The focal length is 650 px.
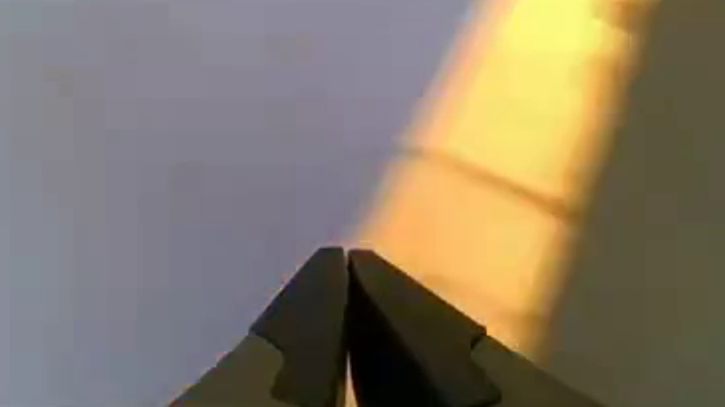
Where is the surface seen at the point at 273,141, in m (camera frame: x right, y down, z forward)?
(-0.018, -0.012, 0.123)

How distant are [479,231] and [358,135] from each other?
30mm

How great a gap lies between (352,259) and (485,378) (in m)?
0.038

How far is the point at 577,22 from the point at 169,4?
0.080 metres

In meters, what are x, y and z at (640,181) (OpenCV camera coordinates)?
(0.053, -0.004, 0.130)

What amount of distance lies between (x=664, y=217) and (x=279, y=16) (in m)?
0.084

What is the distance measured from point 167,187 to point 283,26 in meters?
0.039

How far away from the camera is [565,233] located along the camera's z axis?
0.128 metres

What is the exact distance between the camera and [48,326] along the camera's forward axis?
0.389 feet

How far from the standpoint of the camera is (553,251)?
0.128m

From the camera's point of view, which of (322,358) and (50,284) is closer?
(322,358)

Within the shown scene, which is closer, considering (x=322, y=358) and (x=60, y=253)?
(x=322, y=358)

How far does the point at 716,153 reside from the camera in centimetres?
13.2

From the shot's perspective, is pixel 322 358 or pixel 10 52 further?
pixel 10 52

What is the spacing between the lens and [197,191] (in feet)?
0.400

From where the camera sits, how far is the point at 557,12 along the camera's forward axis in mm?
129

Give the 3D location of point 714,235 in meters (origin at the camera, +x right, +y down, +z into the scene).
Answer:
(0.067, 0.006, 0.131)

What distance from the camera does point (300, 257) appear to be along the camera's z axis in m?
0.123

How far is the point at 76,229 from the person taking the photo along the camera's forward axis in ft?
0.392

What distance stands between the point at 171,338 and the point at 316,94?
0.179 ft

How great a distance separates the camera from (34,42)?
0.392ft
